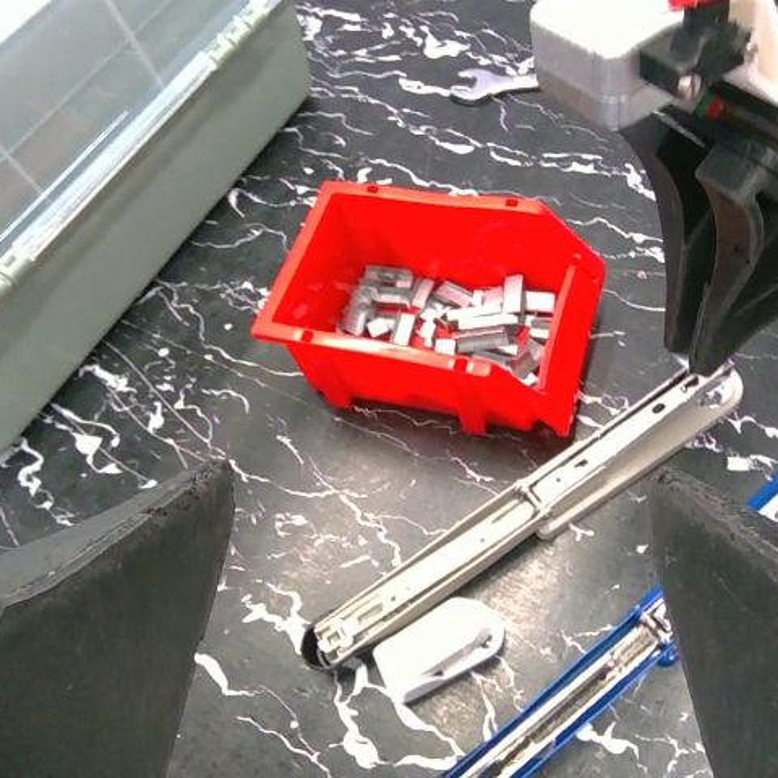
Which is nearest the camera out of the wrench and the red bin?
The red bin

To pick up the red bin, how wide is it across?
12.9 centimetres

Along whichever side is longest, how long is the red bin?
18.4 centimetres

